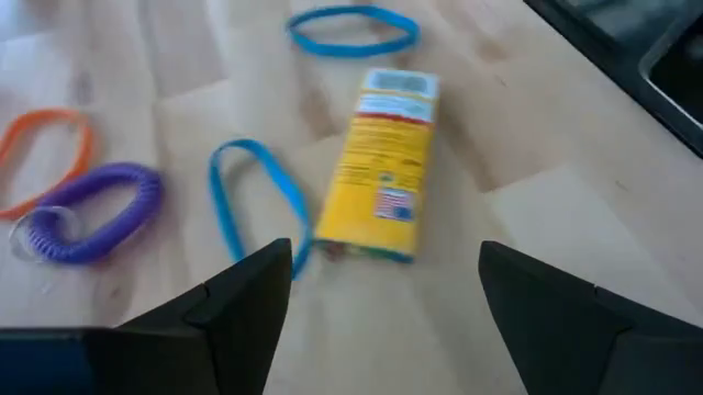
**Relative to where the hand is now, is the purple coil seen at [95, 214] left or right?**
From the hand's current position, the purple coil seen at [95, 214] is to the left.

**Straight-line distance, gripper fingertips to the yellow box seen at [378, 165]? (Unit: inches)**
Straight-line range from the fingertips to the yellow box seen at [378, 165]: 1.9 inches.

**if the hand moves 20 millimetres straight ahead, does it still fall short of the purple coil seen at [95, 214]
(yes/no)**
yes

